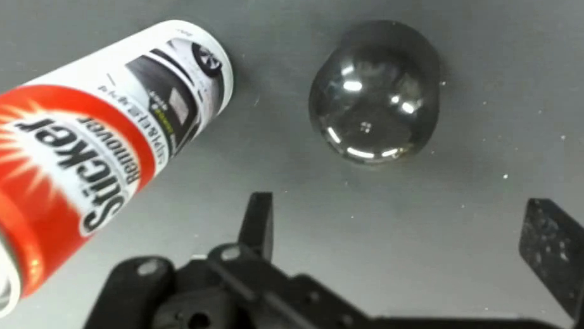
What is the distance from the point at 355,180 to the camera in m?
0.252

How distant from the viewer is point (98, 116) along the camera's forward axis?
153 millimetres

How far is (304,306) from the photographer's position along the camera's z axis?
0.089 metres

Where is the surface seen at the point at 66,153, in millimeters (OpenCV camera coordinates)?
(-65, -3, 138)

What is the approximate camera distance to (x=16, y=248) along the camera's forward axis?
0.122 meters

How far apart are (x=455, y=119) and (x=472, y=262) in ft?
0.296

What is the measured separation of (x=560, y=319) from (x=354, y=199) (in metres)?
0.140

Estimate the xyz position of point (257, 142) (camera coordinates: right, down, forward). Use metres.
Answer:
(-0.019, -0.012, 0.256)

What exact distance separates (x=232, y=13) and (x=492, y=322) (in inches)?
7.06

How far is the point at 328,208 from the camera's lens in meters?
0.267

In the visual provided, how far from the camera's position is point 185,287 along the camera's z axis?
112mm

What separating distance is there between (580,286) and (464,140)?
0.110 meters

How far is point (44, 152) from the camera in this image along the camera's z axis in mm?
133

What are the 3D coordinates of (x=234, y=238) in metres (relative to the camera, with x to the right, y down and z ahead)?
(-0.036, 0.047, 0.299)

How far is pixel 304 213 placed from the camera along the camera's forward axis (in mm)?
273

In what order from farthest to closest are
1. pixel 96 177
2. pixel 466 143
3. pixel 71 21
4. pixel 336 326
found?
pixel 71 21, pixel 466 143, pixel 96 177, pixel 336 326

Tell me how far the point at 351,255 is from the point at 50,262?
18.2 centimetres

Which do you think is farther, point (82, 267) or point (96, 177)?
point (82, 267)

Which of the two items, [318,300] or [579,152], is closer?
[318,300]

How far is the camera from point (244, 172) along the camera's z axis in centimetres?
26.9

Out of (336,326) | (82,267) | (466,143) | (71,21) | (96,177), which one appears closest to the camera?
(336,326)

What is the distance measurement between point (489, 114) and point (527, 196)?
5.0 centimetres

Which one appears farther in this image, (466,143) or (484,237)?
(484,237)
